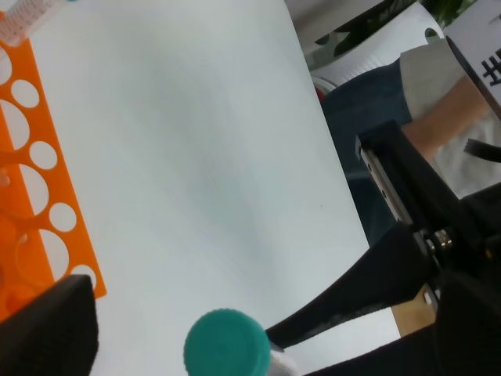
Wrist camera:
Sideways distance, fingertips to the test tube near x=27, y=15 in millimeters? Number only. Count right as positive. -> -121
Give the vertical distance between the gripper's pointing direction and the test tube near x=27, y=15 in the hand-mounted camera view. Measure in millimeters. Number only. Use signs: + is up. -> 62
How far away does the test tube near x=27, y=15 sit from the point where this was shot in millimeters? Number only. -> 250
